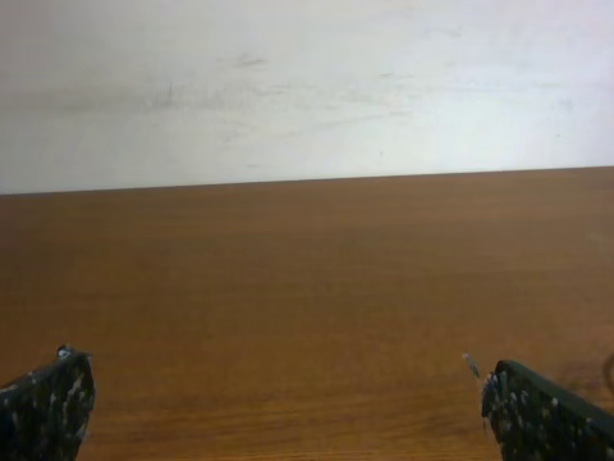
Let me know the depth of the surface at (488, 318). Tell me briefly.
The estimated depth of the surface at (488, 318) from the camera is 14.1 in.
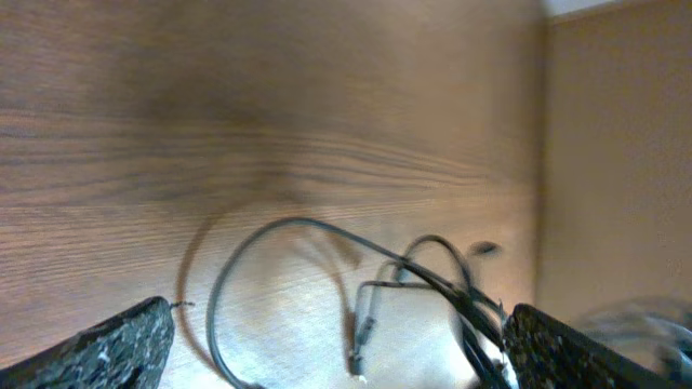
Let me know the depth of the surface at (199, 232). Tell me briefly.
The estimated depth of the surface at (199, 232) from the camera is 7.3 in.
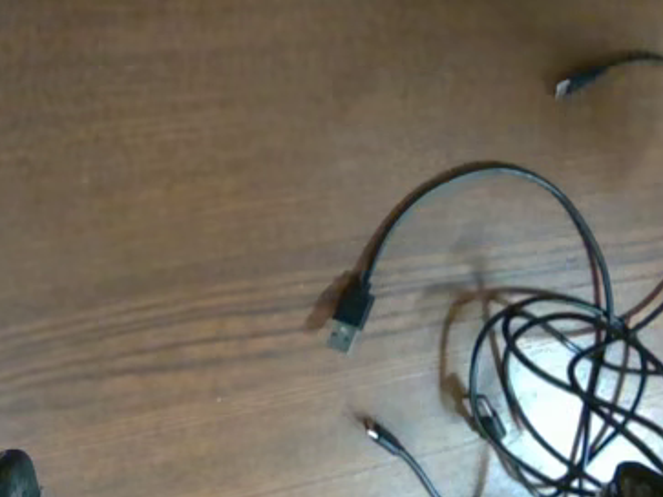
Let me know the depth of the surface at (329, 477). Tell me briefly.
The estimated depth of the surface at (329, 477) from the camera is 11.5 in.
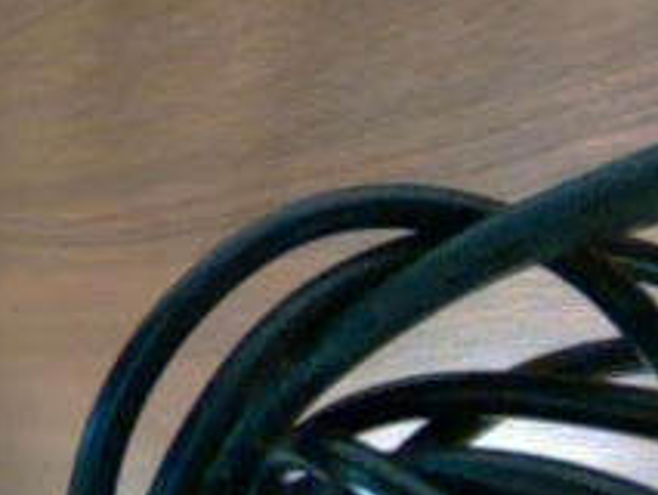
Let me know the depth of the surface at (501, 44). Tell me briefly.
The estimated depth of the surface at (501, 44) from the camera is 12.5 in.
